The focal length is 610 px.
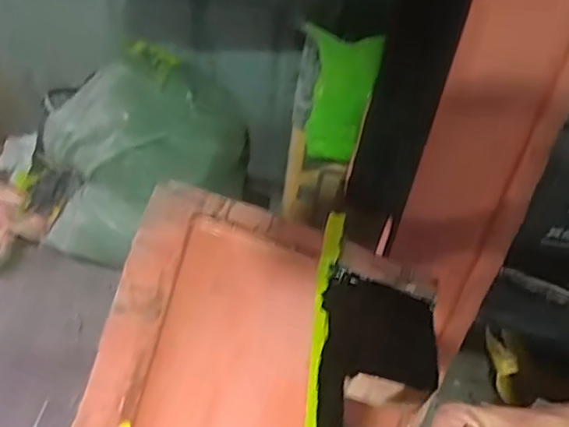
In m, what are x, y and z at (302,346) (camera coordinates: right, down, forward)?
(0.016, 0.118, 0.539)

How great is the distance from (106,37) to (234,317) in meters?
1.116

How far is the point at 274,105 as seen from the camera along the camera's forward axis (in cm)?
157.5

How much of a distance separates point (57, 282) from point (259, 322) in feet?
3.782

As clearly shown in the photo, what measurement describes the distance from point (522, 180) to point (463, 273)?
21.2cm

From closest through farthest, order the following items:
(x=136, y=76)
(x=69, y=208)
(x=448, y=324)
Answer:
1. (x=448, y=324)
2. (x=136, y=76)
3. (x=69, y=208)

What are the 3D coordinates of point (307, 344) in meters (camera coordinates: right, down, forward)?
(0.020, 0.117, 0.541)

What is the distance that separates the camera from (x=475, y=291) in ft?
3.737

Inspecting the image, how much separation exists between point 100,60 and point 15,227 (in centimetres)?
48.8

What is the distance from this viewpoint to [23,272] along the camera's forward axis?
1543 millimetres

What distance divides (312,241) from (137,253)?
0.569 feet

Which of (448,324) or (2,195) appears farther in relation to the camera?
(2,195)

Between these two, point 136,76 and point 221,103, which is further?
point 221,103

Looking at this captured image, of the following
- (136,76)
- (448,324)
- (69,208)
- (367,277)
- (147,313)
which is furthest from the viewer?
(69,208)

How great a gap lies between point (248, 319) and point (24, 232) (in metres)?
1.234

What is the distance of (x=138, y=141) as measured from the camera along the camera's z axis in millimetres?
1304

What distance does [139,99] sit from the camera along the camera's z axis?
1.314 meters

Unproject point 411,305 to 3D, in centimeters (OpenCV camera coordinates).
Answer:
(12.3, 8.9, 58.8)

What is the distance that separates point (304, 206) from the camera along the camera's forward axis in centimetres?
142.0

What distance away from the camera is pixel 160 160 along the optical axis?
1329 millimetres

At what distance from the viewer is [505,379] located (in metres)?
1.353

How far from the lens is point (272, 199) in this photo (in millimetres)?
1802
